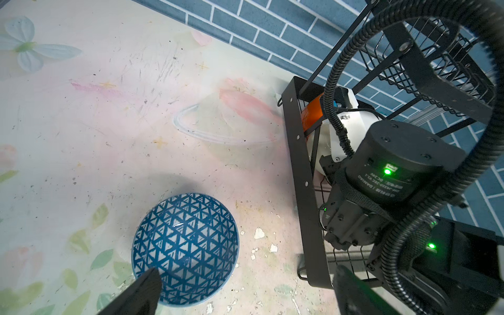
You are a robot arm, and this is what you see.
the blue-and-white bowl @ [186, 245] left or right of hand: left
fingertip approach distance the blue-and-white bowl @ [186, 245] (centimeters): 11.2
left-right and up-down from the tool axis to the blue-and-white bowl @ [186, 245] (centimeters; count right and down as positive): (-8.3, 11.1)
